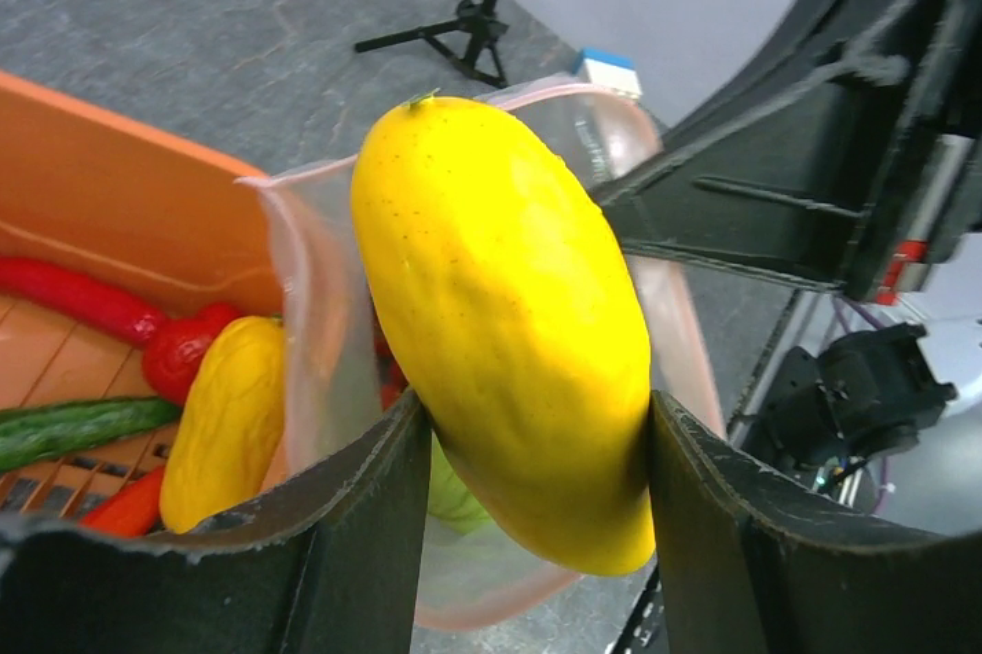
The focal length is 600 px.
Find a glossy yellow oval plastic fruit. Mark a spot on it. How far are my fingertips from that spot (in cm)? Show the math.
Where the fingertips would meet: pixel (540, 406), depth ≈ 14.9 cm
Glossy yellow oval plastic fruit: pixel (501, 282), depth ≈ 10.2 cm
Ahead = object depth - fingertip depth = 10.2 - 14.9 = -4.7 cm
Right of the fingertips ≈ -0.6 cm
Down from the fingertips ≈ -2.7 cm
Straight-line distance = √(ahead² + right² + down²) = √((-4.7)² + (-0.6)² + (-2.7)²) = 5.5 cm
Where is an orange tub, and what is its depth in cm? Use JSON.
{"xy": [91, 193], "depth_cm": 28.0}
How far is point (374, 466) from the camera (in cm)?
9.7
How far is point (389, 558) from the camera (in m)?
0.102
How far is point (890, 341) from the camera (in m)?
0.422
